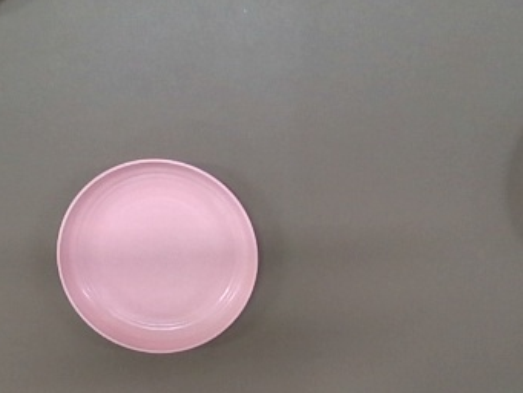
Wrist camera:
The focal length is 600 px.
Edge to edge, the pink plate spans 195 mm.
